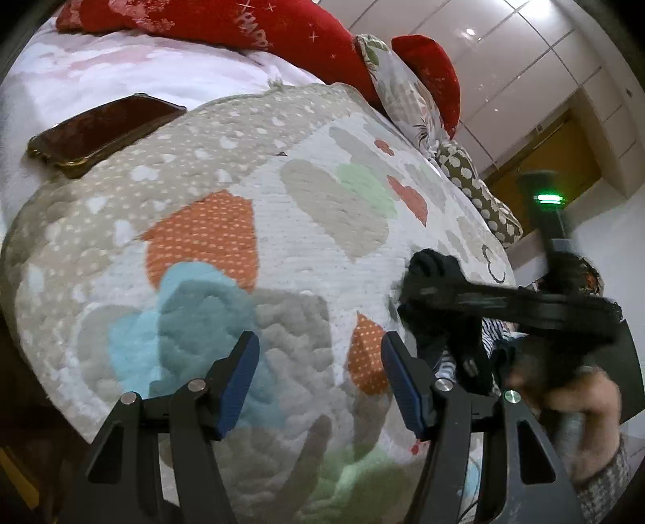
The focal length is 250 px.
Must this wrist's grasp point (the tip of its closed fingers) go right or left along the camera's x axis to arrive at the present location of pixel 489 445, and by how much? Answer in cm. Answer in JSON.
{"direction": "right", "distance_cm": 5.6}

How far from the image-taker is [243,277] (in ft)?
0.460

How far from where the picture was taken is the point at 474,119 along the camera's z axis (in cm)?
149.2

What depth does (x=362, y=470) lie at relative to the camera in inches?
4.63

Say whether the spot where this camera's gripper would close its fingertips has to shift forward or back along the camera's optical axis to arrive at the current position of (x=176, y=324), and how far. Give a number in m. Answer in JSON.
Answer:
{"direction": "back", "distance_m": 0.027}

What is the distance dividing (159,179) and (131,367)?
0.116 metres

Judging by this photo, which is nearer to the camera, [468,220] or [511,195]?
[468,220]

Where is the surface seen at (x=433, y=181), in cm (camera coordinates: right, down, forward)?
(25.4, -20.0, 48.7)

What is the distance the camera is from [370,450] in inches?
5.02

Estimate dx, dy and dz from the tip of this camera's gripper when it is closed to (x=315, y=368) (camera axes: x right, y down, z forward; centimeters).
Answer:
(-0.3, 2.3, 0.8)

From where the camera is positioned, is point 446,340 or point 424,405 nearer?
point 424,405

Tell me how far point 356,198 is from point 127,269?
228mm

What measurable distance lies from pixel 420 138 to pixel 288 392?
0.713 m

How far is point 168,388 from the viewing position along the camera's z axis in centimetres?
8.8

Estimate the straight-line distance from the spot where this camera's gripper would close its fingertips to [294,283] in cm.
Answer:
4.3

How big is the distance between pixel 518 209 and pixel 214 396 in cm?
332.7

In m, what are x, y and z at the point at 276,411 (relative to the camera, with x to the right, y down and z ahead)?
(-0.023, 0.074, 0.113)

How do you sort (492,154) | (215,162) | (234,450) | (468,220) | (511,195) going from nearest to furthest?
(234,450)
(215,162)
(468,220)
(492,154)
(511,195)

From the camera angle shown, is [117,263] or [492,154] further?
[492,154]

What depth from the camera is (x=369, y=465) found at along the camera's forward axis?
0.122 m

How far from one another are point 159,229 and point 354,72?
25.59 inches

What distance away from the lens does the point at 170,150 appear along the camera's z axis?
147mm

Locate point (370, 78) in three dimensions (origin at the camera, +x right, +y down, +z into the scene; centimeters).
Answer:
(13.9, -52.7, 52.1)

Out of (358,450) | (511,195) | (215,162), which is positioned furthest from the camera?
(511,195)

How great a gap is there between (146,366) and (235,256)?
3.22 inches

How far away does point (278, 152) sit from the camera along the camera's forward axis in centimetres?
22.7

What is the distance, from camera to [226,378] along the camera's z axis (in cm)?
7.6
